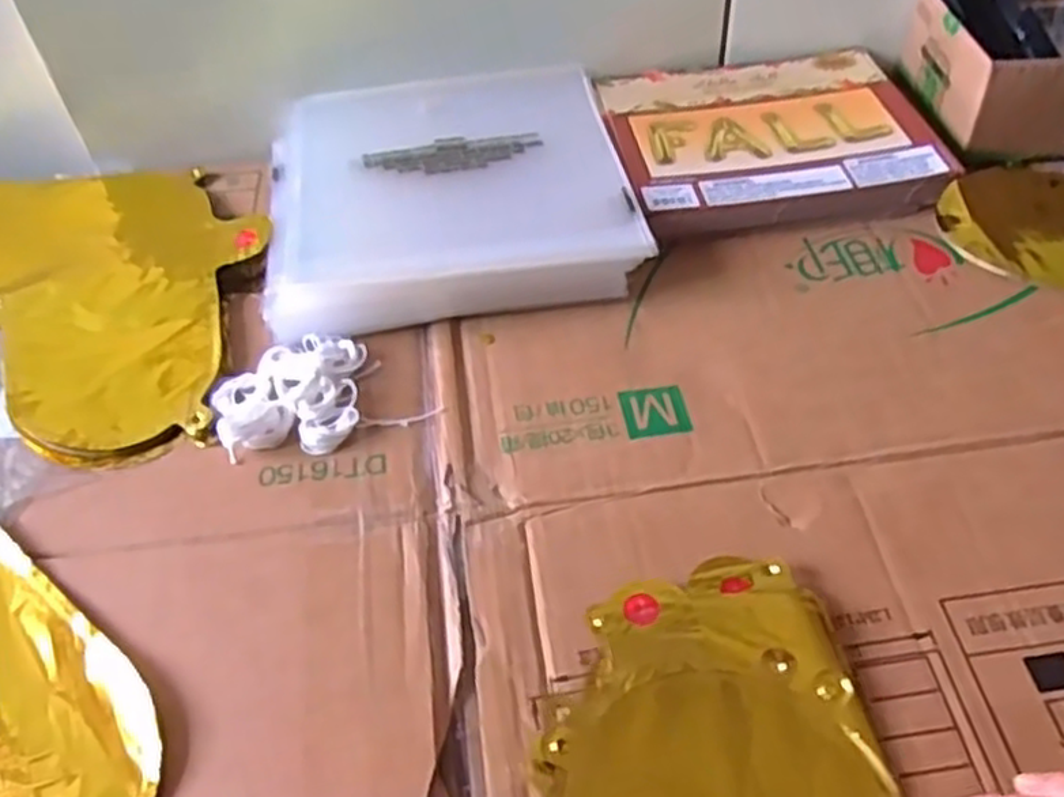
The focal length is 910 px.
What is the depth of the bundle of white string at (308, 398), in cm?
48.4
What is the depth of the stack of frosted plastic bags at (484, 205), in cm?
58.7
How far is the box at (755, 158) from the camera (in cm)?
62.3
